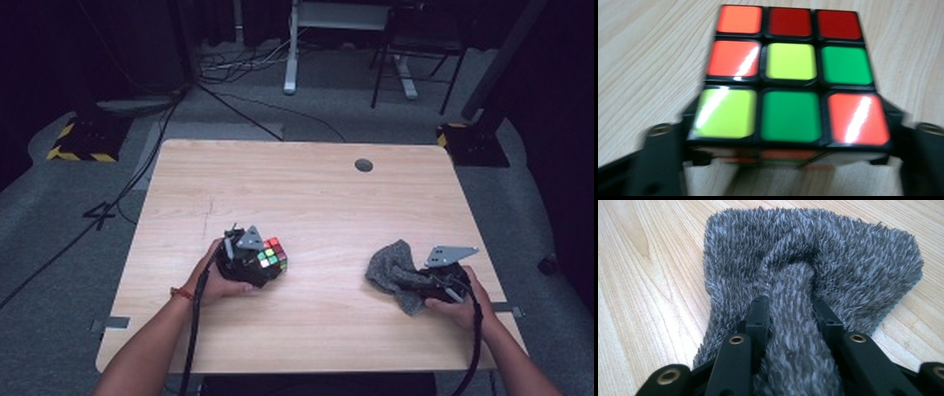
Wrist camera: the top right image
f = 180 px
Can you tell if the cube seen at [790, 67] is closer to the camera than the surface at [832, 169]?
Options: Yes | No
Yes
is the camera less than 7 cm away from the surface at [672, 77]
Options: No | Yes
No
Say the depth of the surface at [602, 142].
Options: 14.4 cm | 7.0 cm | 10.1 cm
10.1 cm
